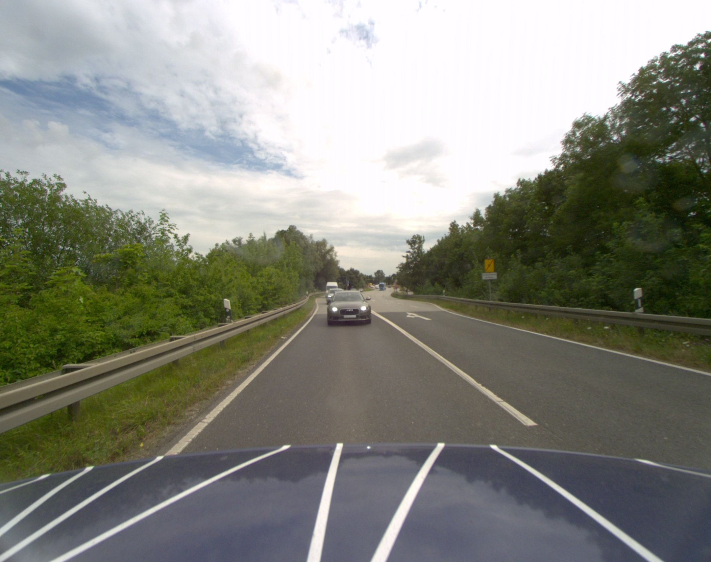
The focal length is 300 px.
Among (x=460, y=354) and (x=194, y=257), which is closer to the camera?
(x=460, y=354)

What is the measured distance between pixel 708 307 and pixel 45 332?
14.0 m

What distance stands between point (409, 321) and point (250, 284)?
8.73 metres

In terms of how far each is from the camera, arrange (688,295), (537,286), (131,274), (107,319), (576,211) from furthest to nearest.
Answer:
(576,211)
(537,286)
(131,274)
(688,295)
(107,319)

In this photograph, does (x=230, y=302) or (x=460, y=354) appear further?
(x=230, y=302)

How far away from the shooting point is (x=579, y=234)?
18.7 metres

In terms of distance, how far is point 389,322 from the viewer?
45.9ft

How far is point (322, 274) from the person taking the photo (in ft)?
253

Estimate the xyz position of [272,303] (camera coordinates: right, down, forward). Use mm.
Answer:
(-5139, 1384, 18053)

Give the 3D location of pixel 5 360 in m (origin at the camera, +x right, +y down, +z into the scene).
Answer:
(-5.13, 1.16, 4.06)

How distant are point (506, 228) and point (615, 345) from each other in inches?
881

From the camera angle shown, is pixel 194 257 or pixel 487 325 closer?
pixel 194 257

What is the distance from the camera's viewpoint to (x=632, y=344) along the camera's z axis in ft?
23.6

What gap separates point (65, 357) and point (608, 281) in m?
15.3

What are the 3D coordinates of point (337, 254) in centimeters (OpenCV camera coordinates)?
(-499, -667, 7856)

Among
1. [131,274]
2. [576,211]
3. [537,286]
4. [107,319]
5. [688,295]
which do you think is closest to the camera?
[107,319]

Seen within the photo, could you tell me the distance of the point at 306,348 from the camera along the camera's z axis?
8124 millimetres

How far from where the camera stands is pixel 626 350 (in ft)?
22.6

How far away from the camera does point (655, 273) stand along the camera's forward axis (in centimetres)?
1063

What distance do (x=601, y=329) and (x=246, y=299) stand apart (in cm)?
1260

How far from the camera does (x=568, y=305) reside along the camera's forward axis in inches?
478

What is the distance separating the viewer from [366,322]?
1316 centimetres

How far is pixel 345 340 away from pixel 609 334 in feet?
22.8
